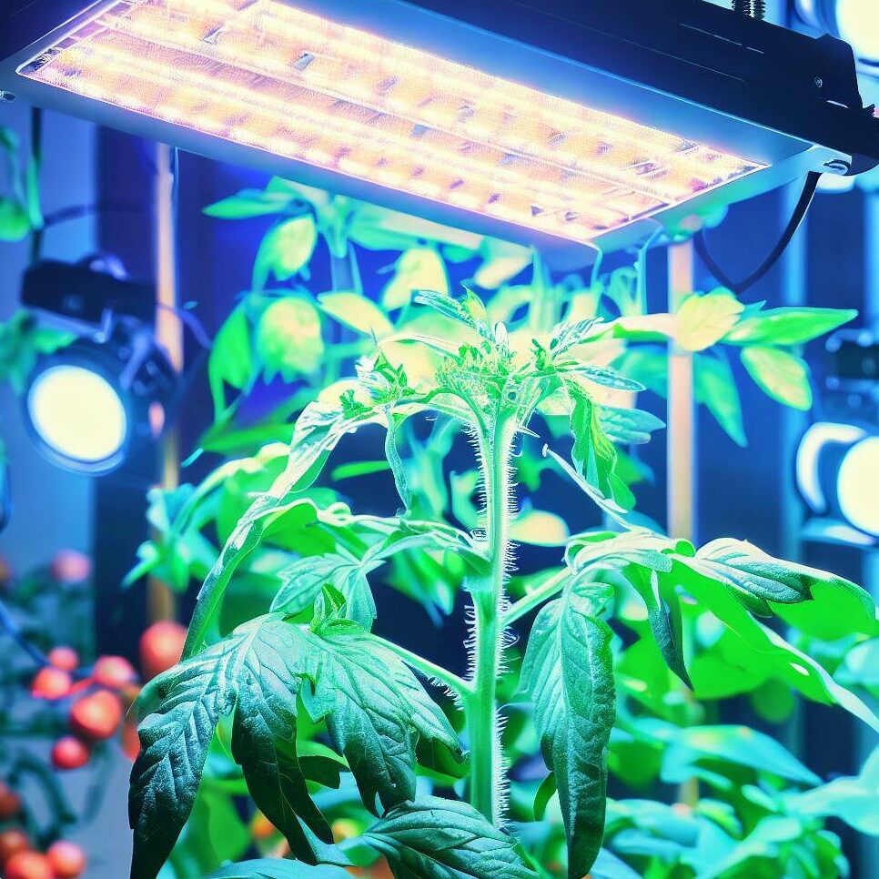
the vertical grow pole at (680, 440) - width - 0.02 m.
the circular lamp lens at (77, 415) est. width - 0.10 m.
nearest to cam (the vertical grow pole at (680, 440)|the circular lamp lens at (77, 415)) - The circular lamp lens.
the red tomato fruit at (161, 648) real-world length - 0.06 m.
